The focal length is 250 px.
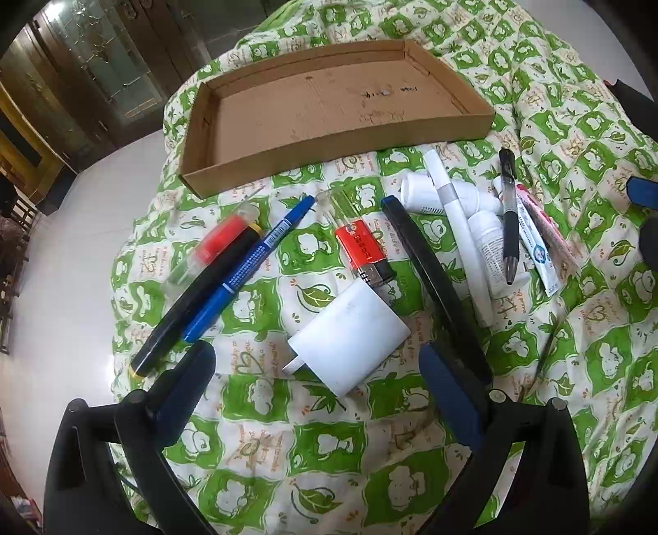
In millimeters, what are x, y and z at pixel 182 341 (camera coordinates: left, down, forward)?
(97, 52, 160)

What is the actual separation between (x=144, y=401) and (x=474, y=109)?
0.335 m

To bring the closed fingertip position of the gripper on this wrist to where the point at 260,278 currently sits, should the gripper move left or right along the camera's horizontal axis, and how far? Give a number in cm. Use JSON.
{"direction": "left", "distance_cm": 3.9}

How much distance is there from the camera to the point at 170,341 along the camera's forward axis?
0.156 metres

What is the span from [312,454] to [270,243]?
144mm

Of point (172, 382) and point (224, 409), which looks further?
point (224, 409)

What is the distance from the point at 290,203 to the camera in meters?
0.197

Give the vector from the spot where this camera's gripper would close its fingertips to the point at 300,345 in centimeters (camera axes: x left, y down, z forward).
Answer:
(0.9, 0.8, 1.0)

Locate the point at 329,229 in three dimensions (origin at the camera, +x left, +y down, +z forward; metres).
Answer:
(-0.009, -0.029, 0.183)

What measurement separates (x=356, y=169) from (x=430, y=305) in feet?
0.418

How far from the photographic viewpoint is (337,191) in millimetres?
196

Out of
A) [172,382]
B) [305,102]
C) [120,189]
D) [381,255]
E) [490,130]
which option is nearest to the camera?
[172,382]

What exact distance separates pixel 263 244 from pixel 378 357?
0.358ft

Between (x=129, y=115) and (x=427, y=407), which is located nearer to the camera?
(x=427, y=407)

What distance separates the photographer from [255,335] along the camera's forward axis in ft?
0.509

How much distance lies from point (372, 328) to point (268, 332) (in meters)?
0.065

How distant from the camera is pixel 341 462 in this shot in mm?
116

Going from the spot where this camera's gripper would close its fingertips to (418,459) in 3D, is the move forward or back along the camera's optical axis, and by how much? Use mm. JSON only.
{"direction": "back", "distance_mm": 23}

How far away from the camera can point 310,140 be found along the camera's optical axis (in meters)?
0.187

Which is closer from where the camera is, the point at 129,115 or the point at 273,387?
the point at 273,387

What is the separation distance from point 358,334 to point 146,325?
0.165 meters

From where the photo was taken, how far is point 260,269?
6.94 inches

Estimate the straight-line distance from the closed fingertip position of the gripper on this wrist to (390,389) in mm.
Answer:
55

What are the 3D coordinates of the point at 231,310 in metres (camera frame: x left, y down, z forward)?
(0.058, 0.027, 0.166)

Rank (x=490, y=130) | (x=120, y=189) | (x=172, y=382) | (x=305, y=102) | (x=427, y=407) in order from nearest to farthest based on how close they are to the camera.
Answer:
1. (x=172, y=382)
2. (x=427, y=407)
3. (x=490, y=130)
4. (x=305, y=102)
5. (x=120, y=189)

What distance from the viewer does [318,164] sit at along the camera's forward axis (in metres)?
0.212

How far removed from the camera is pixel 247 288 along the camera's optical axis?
17.2 cm
